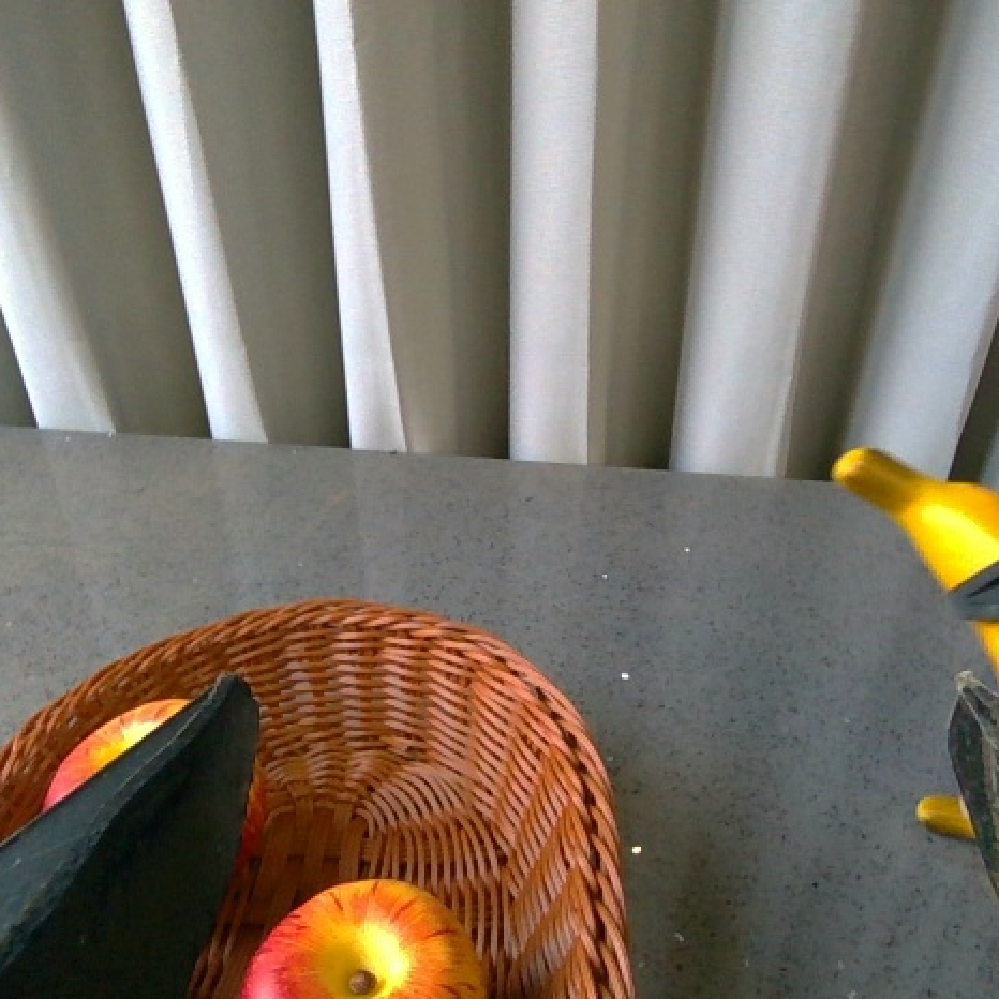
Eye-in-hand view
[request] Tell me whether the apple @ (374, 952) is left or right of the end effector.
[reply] left
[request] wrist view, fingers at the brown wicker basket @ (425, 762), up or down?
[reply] down
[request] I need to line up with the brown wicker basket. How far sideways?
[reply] left 51 millimeters
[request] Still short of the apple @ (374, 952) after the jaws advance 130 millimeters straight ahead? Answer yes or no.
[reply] no
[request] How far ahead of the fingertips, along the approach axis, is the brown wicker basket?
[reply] 210 millimeters
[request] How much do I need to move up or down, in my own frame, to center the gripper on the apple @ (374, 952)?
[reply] down 162 millimeters
